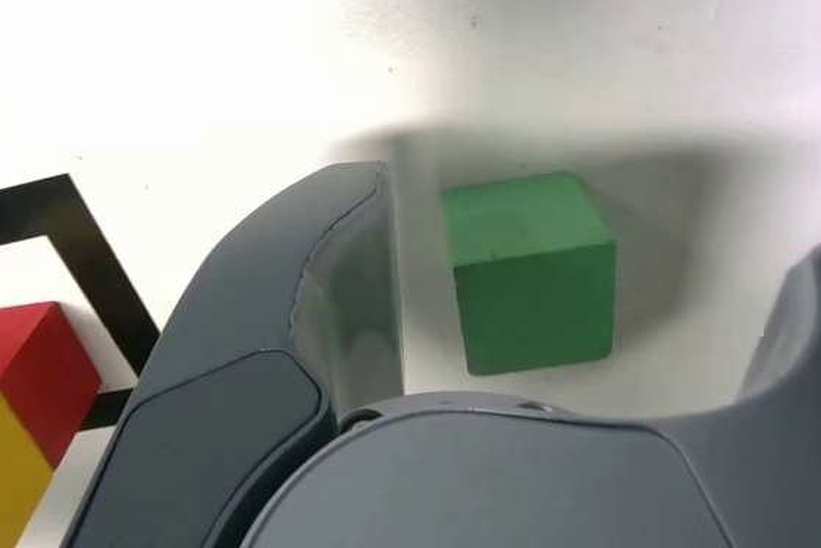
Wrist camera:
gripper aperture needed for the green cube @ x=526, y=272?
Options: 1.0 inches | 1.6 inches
1.6 inches

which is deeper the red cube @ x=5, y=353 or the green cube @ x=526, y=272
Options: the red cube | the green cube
the red cube

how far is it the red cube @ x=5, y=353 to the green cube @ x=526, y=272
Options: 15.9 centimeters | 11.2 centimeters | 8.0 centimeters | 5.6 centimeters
15.9 centimeters

